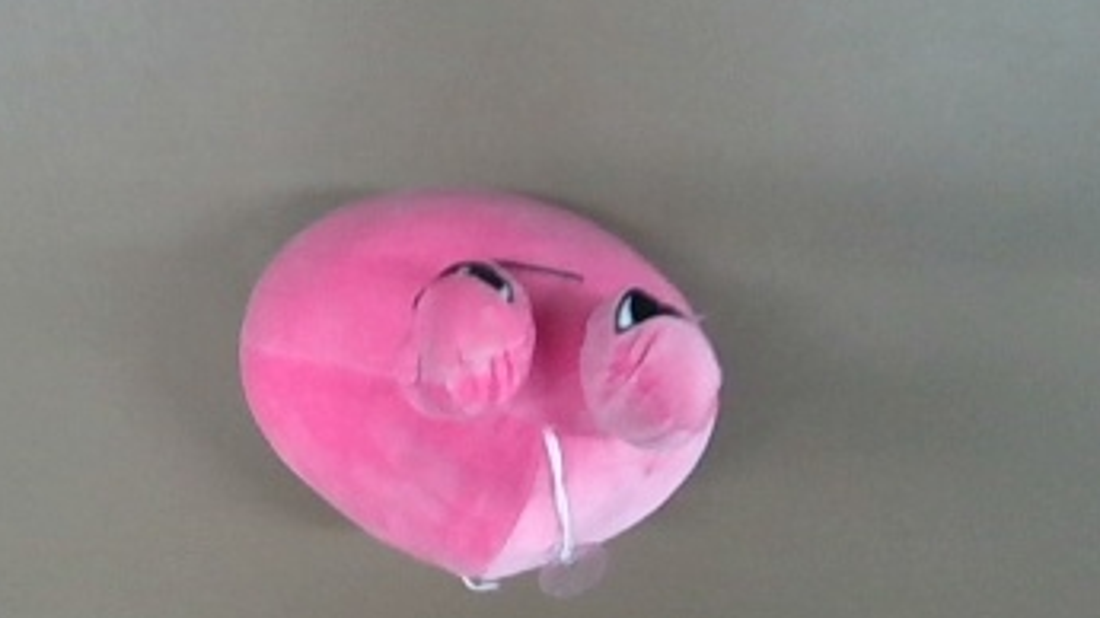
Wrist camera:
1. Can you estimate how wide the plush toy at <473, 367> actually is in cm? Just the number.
16.5
